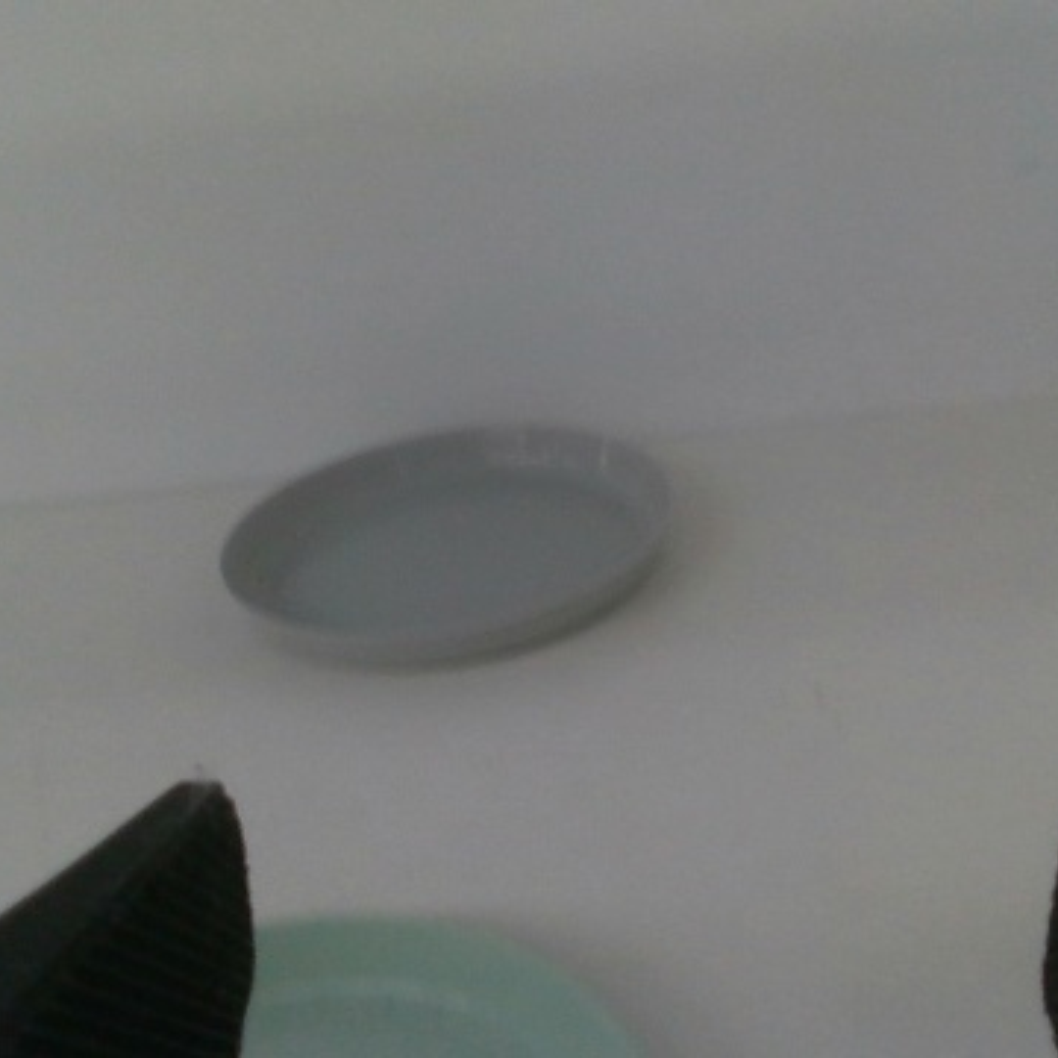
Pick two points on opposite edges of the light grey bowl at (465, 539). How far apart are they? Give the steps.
True size ≈ 18.1 cm
Edge pixels: (232, 589), (667, 502)
Size in the image = √((667 - 232)² + (589 - 502)²) = 444 px
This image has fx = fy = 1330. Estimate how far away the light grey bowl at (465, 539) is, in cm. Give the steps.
Distance from the camera = focal length × true size / size in the image = 1330 × 18.1 / 444 = 54.2 cm
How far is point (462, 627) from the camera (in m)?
0.483
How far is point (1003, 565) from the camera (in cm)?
50.9
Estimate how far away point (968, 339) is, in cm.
64.4
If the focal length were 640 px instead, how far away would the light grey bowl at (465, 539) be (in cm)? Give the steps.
Distance from the camera = focal length × true size / size in the image = 640 × 18.1 / 444 = 26.1 cm
